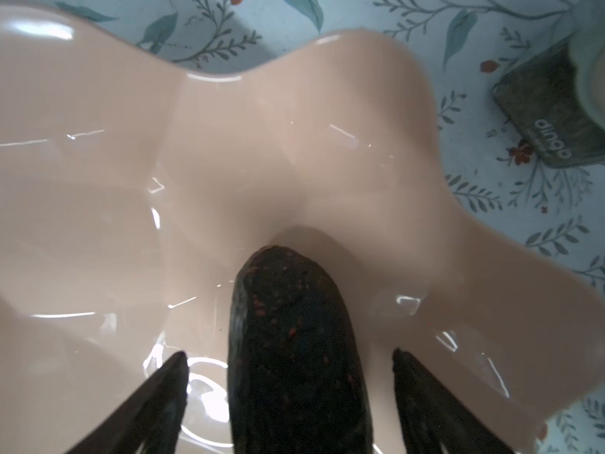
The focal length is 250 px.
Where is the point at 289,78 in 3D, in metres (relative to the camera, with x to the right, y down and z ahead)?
(-0.003, -0.035, 0.063)

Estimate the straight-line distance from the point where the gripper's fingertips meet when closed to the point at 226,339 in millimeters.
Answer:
47

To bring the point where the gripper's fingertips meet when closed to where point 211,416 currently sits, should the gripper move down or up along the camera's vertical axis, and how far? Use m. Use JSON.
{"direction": "down", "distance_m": 0.042}

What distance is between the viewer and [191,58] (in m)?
0.125

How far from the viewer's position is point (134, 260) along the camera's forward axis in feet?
0.360

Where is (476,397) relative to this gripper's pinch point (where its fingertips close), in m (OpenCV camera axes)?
(0.071, 0.012, 0.006)

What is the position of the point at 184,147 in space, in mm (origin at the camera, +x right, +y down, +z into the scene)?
(-42, -26, 87)

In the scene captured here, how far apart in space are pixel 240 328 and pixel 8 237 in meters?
0.088

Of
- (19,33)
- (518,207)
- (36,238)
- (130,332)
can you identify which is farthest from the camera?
(518,207)

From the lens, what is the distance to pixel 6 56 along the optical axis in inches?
2.35

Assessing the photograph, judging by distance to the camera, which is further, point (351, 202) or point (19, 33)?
point (351, 202)

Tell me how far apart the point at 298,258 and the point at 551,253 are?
0.153 metres

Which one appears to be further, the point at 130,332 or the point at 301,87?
the point at 130,332

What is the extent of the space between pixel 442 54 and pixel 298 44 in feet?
0.255

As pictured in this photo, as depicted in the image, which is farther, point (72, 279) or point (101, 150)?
point (72, 279)

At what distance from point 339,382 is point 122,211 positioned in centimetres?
9.9

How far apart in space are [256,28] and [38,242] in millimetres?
130

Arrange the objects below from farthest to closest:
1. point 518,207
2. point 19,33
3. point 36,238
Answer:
point 518,207 > point 36,238 > point 19,33

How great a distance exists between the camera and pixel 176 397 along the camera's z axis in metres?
0.083

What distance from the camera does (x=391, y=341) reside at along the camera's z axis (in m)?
0.118

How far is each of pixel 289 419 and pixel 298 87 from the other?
84 mm

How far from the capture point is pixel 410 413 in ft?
0.292

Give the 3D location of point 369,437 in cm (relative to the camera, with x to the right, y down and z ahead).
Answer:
(2.1, 6.2, 8.2)

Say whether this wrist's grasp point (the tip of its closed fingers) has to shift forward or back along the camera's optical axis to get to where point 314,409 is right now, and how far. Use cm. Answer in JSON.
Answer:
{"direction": "back", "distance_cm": 2.1}

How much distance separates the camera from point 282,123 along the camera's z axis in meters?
0.071

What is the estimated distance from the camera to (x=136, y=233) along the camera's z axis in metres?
0.106

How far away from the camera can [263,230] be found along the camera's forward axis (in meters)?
0.113
